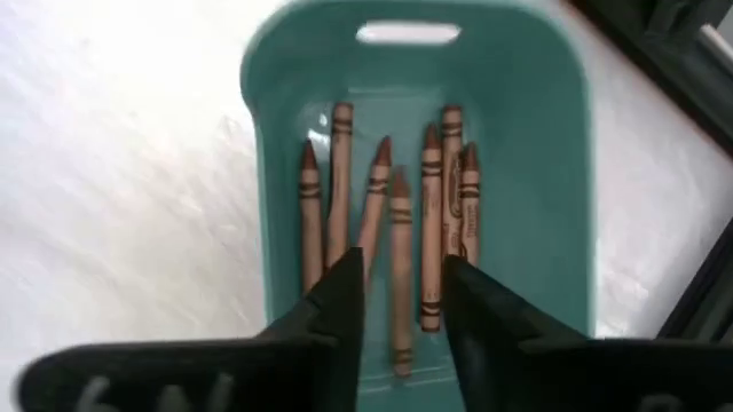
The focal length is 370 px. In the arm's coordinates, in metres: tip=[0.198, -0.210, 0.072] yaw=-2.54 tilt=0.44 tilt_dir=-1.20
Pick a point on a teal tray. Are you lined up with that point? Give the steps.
Teal tray: at (551, 172)
Going straight down, the gripper lands at: (386, 261)
Gap right in the image: about 0.051 m
Gap up in the image: about 0.033 m
Image right, in the arm's axes = (cos(yaw), sin(yaw)) = (cos(-2.54), sin(-2.54)) = (-0.824, -0.566)
Image up, in the arm's axes = (-sin(yaw), cos(yaw)) = (0.566, -0.824)
Move = gap right * image right + gap up * image up = 0.051 * (-0.824, -0.566) + 0.033 * (0.566, -0.824) = (-0.023, -0.056) m
Goal = tip + move = (0.198, -0.210) + (-0.023, -0.056) = (0.175, -0.266) m
Distance to move = sqrt((-0.023)^2 + (-0.056)^2) = 0.061 m
Lined up (within 0.02 m)? 0.061 >= 0.02, so no
